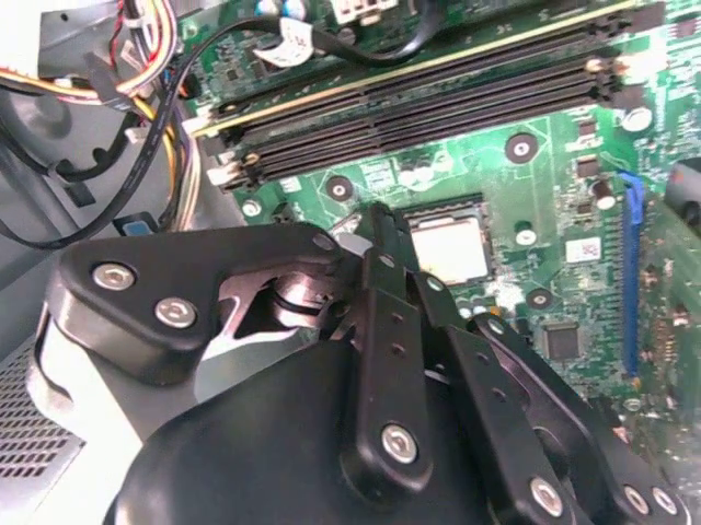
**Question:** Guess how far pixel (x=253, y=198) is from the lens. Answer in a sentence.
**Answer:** Along the camera's viewing axis, pixel (x=253, y=198) is 20.2 centimeters out.

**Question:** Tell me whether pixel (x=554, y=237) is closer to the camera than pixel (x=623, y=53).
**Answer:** No.

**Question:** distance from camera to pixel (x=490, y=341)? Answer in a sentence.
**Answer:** Along the camera's viewing axis, pixel (x=490, y=341) is 11.4 centimeters out.

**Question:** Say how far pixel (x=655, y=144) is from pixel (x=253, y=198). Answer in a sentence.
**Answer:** The direct distance between pixel (x=655, y=144) and pixel (x=253, y=198) works out to 16.3 centimeters.

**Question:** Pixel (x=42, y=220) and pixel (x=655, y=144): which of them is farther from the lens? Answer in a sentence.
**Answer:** Of the pair pixel (x=42, y=220) and pixel (x=655, y=144), the one farther out is pixel (x=42, y=220).

